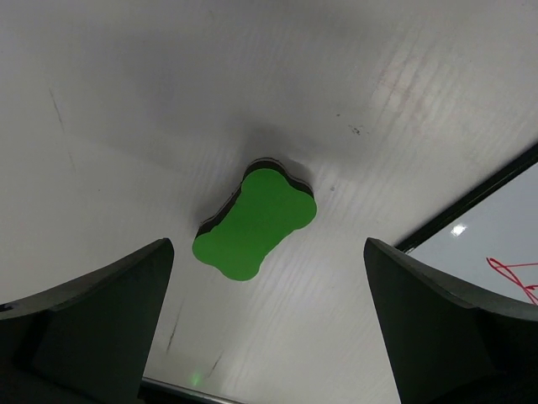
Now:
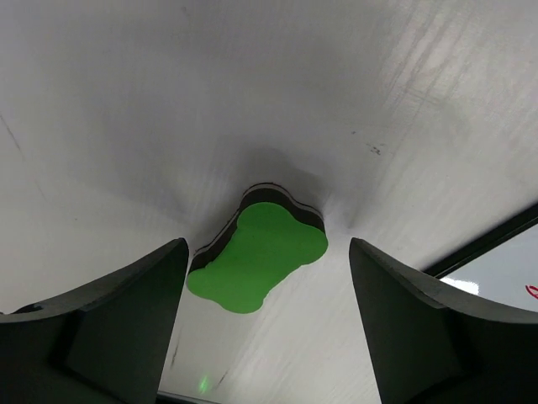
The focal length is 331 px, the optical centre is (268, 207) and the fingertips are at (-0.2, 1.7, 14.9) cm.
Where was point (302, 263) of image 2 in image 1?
[294, 227]
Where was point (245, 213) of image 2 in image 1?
[248, 178]
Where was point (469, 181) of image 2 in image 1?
[431, 159]
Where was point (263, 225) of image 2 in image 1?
[263, 190]
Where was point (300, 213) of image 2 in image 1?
[293, 182]
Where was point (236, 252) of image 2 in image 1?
[239, 215]
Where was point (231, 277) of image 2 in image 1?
[233, 241]
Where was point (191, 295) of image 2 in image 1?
[195, 261]
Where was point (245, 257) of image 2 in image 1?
[246, 221]
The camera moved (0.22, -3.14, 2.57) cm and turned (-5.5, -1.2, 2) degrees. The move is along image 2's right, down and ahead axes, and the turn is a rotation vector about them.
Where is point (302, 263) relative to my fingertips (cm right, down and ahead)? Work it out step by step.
In image 1: (294, 227)
Lens distortion: small
With the camera's turn undone = (294, 227) rotated by (5.5, 1.2, -2) degrees = (301, 194)
Disparity in y = 194 - 263 = -69 px
Pixels from centre = 194 - 207 = -13 px
Depth = (focal length * move down - pixels from centre * move ahead) / disparity = (331 * (-3.14) - (-13) * 2.57) / (-69) = (-1039.34 - (-33.41)) / (-69) = -1005.93 / (-69) = 14.6 cm
Right of the camera = (x - centre x) * depth / focal length = (302 - 268) * 14.6 / 331 = 1.5 cm
Down from the camera = (y - centre y) * depth / focal length = (263 - 207) * 14.6 / 331 = 2.5 cm
From the fingertips = (right, down, depth) - fingertips = (1.5, 2.5, 14.6) - (-0.2, 1.7, 14.9) = (1.7, 0.8, -0.3) cm
Between the fingers? yes
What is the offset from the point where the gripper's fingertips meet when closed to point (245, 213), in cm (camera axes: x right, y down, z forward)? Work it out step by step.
In image 1: (248, 178)
Lens distortion: small
With the camera's turn undone = (248, 178) rotated by (5.5, 1.2, -2) degrees = (253, 146)
Disparity in y = 146 - 213 = -67 px
Pixels from centre = 146 - 207 = -61 px
Depth = (focal length * move down - pixels from centre * move ahead) / disparity = (331 * (-3.14) - (-61) * 2.57) / (-67) = (-1039.34 - (-156.77)) / (-67) = -882.57 / (-67) = 13.2 cm
Right of the camera = (x - centre x) * depth / focal length = (245 - 268) * 13.2 / 331 = -0.9 cm
Down from the camera = (y - centre y) * depth / focal length = (213 - 207) * 13.2 / 331 = 0.2 cm
From the fingertips = (right, down, depth) - fingertips = (-0.9, 0.2, 13.2) - (-0.2, 1.7, 14.9) = (-0.7, -1.5, -1.7) cm
Between the fingers? no
